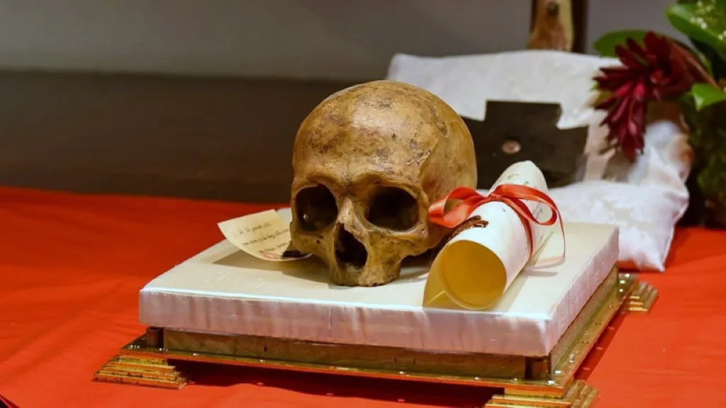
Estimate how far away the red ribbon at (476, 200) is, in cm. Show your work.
Edges: (448, 193), (564, 234)
Actual span ≈ 9.2 cm
Span in pixels = sqrt((564 - 448)^2 + (234 - 193)^2) = 123 px
Focal length ≈ 2760 px
Depth = focal length * actual span / span in pixels = 2760 * 9.2 / 123 = 206.4 cm
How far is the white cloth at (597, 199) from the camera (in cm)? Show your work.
Edges: (396, 55), (664, 270)
Actual span ≈ 31.5 cm
Span in pixels = sqrt((664 - 396)^2 + (270 - 55)^2) = 344 px
Depth = focal length * actual span / span in pixels = 2760 * 31.5 / 344 = 252.7 cm
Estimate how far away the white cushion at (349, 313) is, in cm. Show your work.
Edges: (139, 304), (604, 280)
Actual span ≈ 34.1 cm
Span in pixels = sqrt((604 - 139)^2 + (304 - 280)^2) = 466 px
Depth = focal length * actual span / span in pixels = 2760 * 34.1 / 466 = 202.0 cm
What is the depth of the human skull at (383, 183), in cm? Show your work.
Edges: (383, 79), (383, 284)
Actual span ≈ 15.3 cm
Span in pixels = 284 - 79 = 205 px
Depth = focal length * actual span / span in pixels = 2760 * 15.3 / 205 = 206.0 cm
